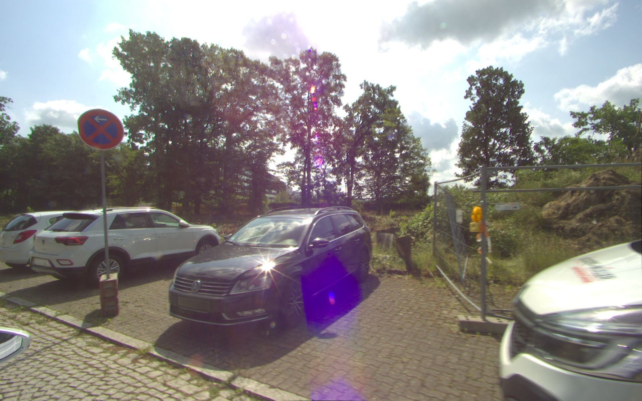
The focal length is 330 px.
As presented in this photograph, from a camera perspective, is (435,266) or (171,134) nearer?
(435,266)

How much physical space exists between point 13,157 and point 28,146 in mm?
5698

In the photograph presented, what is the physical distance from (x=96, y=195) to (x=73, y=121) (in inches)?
2876

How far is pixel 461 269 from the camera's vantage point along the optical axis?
6985 millimetres

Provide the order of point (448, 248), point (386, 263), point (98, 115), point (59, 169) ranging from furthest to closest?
point (59, 169), point (448, 248), point (386, 263), point (98, 115)

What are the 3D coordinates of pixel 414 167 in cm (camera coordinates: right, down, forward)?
(1338, -542, 4726)

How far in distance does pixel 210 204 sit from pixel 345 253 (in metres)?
58.5

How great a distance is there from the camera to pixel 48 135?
71233mm

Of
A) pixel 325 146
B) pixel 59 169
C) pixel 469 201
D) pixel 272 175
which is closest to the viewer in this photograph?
pixel 469 201

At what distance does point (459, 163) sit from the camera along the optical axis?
176ft

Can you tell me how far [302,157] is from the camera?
170 ft

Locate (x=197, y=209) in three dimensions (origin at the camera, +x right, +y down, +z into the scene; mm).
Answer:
(-19456, 345, 51320)

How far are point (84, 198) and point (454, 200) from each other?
8117 centimetres

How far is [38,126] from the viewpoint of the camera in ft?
235

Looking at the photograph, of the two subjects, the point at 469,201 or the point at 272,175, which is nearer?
the point at 469,201

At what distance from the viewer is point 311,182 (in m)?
51.8

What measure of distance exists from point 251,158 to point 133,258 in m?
45.5

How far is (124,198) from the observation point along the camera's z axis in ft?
178

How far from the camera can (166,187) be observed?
173 feet

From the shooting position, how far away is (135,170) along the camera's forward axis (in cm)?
5611

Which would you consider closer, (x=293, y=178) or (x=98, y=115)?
(x=98, y=115)

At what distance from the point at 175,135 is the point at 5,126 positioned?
4232cm

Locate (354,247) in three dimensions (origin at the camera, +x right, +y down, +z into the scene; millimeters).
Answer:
(617, 730, 6180)
